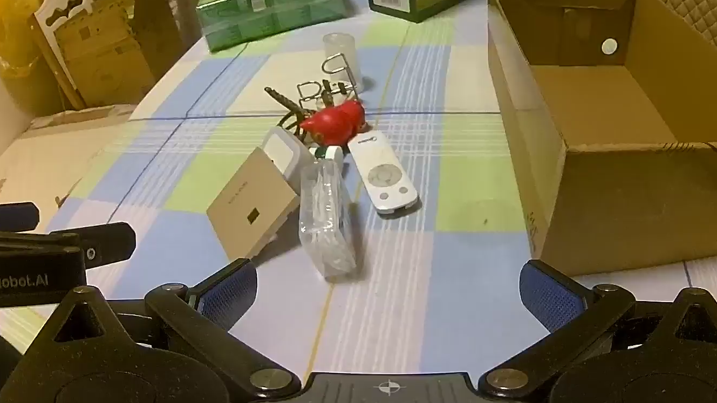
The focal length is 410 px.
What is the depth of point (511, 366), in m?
0.060
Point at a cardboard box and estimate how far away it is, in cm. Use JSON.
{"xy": [648, 154], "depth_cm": 20.3}
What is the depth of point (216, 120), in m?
0.518
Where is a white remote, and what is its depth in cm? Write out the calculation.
Position in the image: (390, 191)
Endpoints: (362, 182), (399, 162)
Size in pixels = sqrt((399 - 362)**2 + (182 - 162)**2) = 42 px
Actual size ~ 4.0 cm
Distance from the camera = focal length * actual size / size in pixels = 410 * 4.0 / 42 = 39.0 cm
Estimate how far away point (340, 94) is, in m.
0.489
